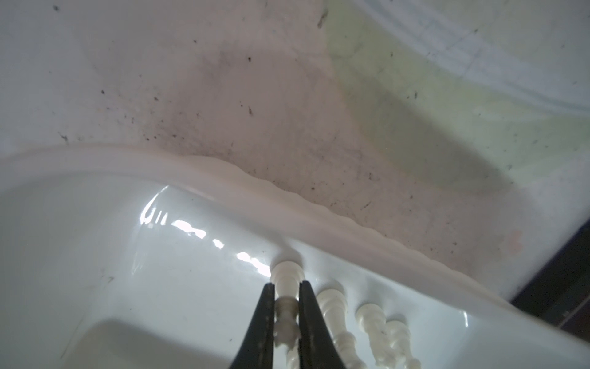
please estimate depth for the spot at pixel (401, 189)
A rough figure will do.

12 centimeters

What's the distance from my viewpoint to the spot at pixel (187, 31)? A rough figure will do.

9 centimeters

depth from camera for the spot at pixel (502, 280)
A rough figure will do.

14 centimeters

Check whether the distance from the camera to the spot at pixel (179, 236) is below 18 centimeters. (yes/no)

Yes

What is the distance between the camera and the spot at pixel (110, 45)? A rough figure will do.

9 centimeters

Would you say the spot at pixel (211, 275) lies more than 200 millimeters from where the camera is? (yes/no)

No

